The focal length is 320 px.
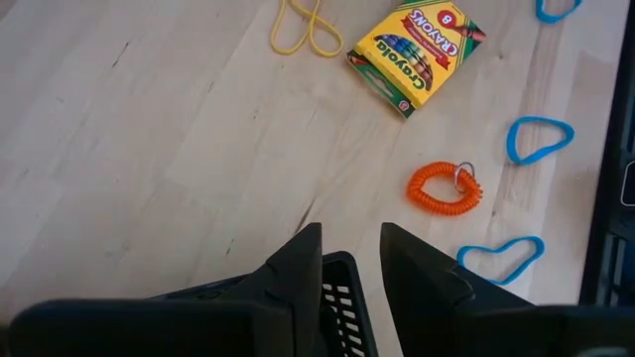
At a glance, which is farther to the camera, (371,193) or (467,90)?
(467,90)

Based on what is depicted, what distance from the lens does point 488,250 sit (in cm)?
24.5

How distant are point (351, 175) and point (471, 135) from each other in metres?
0.112

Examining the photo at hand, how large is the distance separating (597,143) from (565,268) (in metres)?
0.125

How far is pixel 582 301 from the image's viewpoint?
257 millimetres

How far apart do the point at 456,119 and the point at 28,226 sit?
0.310 meters

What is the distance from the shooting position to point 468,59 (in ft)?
0.927

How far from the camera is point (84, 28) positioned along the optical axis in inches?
8.79

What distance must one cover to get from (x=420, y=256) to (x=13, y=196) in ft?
0.792

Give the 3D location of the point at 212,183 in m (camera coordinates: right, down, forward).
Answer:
(-0.073, 0.001, 0.219)

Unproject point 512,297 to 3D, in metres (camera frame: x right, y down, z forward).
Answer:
(0.037, 0.022, 0.061)

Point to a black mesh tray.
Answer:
[341, 297]

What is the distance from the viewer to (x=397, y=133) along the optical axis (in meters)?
0.253

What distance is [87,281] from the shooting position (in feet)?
0.632

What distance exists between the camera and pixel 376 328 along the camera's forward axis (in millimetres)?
219

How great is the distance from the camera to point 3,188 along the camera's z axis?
0.637ft

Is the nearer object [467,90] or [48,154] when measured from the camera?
[48,154]

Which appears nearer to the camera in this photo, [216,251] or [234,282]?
[234,282]
